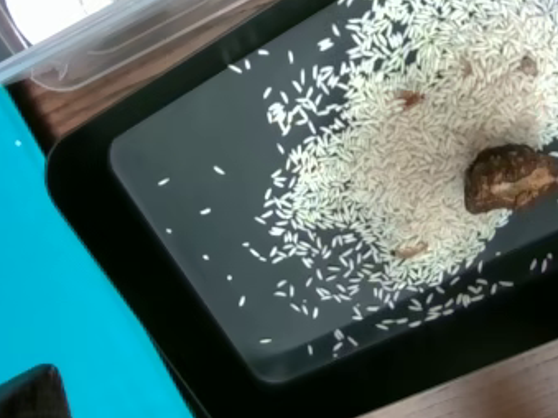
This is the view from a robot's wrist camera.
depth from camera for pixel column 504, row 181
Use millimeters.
224 mm
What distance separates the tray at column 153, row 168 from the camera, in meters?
0.281 m
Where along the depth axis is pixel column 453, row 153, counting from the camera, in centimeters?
24.5 cm
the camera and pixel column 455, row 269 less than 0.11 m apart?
no
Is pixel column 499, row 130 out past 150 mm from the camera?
yes
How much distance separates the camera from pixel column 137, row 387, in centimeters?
33.3 cm
